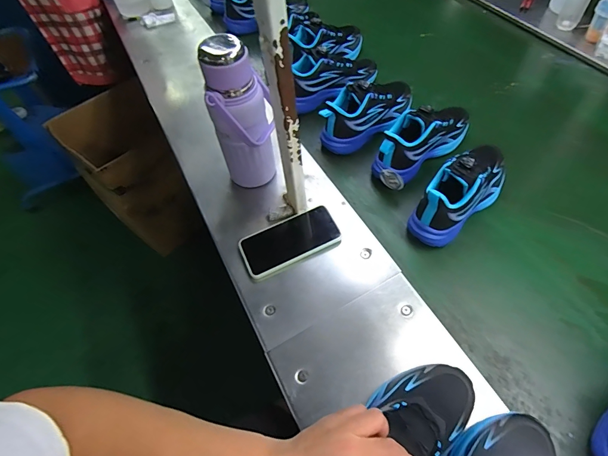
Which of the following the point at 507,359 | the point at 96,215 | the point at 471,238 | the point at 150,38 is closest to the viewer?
the point at 507,359

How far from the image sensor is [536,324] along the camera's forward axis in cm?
50.4

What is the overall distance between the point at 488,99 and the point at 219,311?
1.302 meters

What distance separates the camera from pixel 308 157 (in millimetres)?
723

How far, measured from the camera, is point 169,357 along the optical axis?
1.478 meters

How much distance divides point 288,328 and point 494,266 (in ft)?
1.158

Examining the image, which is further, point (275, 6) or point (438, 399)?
point (438, 399)

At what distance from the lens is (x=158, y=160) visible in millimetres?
1082

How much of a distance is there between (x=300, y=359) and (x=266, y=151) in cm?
34.3

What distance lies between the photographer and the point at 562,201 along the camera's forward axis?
0.643 metres

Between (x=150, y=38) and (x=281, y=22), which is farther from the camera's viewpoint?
(x=150, y=38)

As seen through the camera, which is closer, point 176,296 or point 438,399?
point 438,399

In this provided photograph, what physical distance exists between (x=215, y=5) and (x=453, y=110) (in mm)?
846

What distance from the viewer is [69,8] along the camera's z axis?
3.690 feet

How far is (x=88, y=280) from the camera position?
54.92 inches

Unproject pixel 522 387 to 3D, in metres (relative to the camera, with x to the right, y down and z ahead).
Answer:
(0.299, 0.216, 0.468)

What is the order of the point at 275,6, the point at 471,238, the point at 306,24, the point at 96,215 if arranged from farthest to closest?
the point at 96,215, the point at 306,24, the point at 471,238, the point at 275,6

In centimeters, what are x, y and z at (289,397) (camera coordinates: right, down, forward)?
(-1.7, 22.0, 47.0)

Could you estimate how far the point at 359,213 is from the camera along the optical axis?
0.630 m

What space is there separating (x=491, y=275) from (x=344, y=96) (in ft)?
1.433

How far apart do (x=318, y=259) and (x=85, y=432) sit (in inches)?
14.14

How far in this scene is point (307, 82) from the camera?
0.759 metres

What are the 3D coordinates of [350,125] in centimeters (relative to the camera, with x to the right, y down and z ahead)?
(9.3, -20.5, 67.6)
